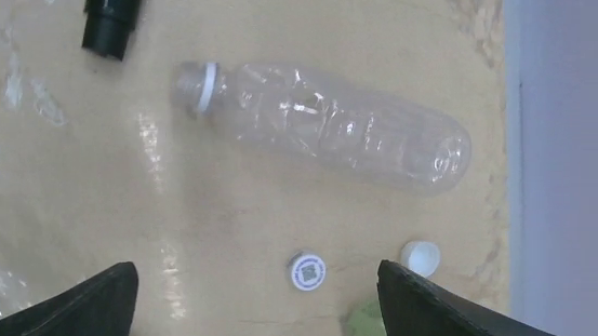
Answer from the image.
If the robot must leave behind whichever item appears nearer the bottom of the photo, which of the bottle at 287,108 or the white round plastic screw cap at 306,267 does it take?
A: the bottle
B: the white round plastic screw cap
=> A
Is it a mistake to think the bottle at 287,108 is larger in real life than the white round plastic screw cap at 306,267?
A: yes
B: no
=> B
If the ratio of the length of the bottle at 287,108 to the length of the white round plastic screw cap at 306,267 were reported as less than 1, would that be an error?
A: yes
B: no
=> A
